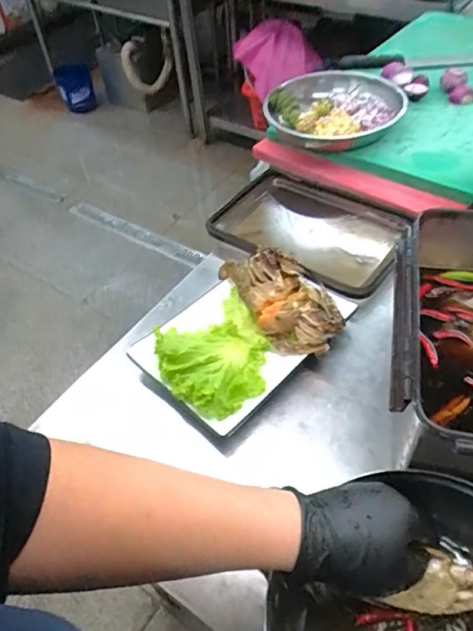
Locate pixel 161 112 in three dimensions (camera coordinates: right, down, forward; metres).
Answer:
(-0.402, -1.090, 2.655)

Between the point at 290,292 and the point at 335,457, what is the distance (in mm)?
224

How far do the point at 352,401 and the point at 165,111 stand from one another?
2.401 meters

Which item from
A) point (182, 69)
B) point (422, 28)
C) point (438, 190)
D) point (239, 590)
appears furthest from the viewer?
point (182, 69)

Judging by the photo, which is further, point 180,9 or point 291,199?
point 180,9

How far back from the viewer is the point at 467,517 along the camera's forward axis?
18.30 inches

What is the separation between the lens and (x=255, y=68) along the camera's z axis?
210.5 centimetres

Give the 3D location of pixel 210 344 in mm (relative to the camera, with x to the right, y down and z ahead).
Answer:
(-34, 37, 630)

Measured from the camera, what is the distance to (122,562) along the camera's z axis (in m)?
0.318

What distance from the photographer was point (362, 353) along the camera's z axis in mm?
633

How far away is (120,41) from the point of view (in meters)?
2.498

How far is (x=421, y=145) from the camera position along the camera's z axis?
82.8 cm

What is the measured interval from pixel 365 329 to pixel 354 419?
14.4 centimetres

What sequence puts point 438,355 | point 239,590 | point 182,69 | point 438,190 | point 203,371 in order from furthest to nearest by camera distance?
point 182,69 > point 438,190 > point 203,371 > point 438,355 > point 239,590

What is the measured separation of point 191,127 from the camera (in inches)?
99.90

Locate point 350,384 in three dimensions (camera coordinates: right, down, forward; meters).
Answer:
(0.139, 0.085, 0.602)

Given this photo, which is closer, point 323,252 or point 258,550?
point 258,550

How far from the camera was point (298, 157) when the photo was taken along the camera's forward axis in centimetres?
89.1

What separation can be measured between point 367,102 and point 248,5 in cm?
150.3

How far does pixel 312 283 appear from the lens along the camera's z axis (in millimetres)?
665

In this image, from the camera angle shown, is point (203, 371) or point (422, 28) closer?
point (203, 371)

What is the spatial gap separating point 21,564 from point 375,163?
0.750 metres

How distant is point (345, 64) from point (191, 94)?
1.641 m
